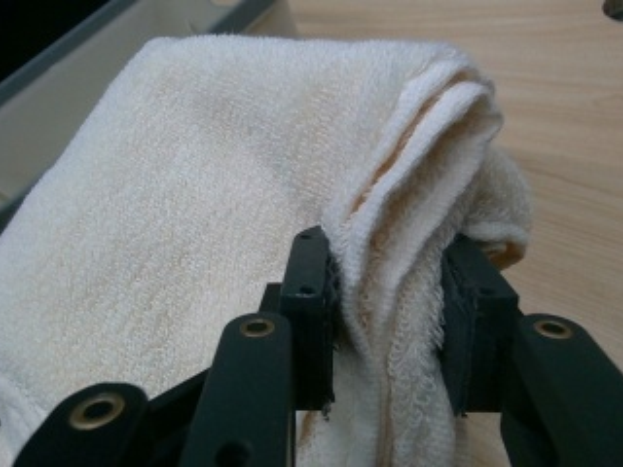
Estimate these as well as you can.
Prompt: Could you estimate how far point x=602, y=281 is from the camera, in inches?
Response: 6.6

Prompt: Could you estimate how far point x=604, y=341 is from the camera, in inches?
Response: 6.1

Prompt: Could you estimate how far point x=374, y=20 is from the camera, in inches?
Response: 14.5

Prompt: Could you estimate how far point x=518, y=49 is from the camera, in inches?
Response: 10.7

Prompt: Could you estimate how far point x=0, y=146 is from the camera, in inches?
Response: 14.2

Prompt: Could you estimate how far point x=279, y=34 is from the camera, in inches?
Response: 11.7

